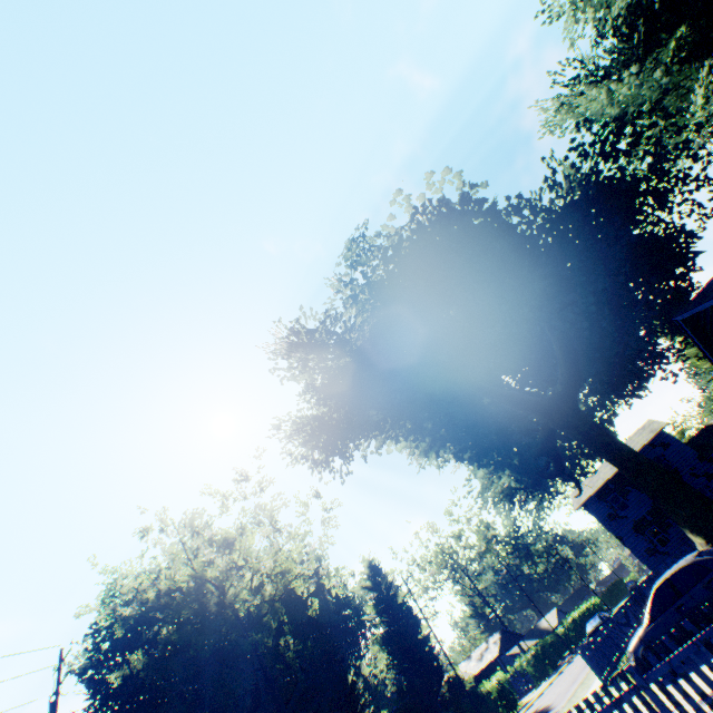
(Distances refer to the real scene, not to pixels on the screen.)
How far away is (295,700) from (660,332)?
6557 cm

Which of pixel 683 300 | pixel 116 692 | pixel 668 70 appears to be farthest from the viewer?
pixel 116 692

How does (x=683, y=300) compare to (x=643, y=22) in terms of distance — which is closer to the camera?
(x=683, y=300)

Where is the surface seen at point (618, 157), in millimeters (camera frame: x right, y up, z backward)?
(12683, 9614, -17234)

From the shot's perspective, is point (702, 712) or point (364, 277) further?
point (364, 277)

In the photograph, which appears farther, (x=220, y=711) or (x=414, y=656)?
(x=220, y=711)

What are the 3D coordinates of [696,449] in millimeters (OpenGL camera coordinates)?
(30311, -8285, -31750)

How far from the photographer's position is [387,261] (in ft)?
76.4

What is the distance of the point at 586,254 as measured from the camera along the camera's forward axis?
1589 cm

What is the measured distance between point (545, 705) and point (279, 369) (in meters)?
28.7

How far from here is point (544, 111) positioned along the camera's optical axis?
1371 inches

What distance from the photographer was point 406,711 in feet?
113

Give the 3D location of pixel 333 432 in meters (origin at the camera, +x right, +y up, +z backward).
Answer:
(-1.26, -4.21, -19.67)

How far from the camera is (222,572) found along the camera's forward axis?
24.7 meters

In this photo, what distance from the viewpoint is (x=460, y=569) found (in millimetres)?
68812

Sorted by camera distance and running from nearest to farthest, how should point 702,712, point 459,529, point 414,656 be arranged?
1. point 702,712
2. point 414,656
3. point 459,529

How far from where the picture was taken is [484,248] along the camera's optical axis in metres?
17.3

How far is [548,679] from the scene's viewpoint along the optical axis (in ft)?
120

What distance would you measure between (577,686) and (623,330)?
19007 mm

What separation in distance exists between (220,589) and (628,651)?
24496 mm

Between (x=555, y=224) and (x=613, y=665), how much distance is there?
22373 millimetres

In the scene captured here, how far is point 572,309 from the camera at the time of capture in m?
22.1

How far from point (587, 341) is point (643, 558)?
23.4 meters
